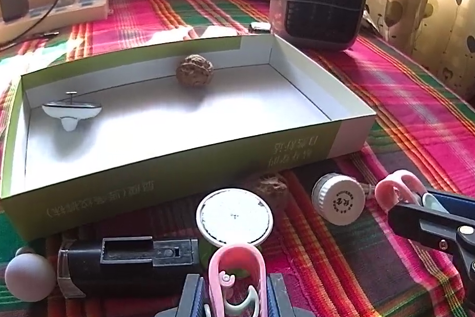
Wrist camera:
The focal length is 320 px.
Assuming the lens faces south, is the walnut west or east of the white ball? west
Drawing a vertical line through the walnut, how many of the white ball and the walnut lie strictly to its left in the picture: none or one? one
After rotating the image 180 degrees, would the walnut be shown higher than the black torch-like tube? no
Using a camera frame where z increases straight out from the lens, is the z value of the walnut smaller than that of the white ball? no
